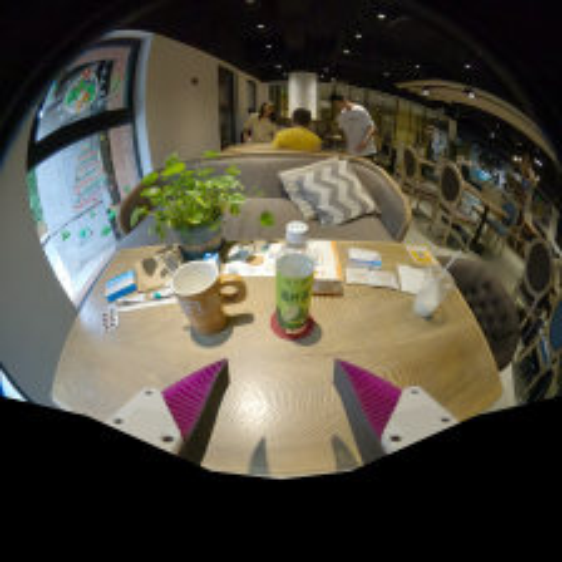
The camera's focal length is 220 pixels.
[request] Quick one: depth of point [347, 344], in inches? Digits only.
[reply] 16.0
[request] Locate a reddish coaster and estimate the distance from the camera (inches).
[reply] [279, 329], 17.1 inches
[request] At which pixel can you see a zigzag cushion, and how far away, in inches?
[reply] [329, 189], 46.9 inches
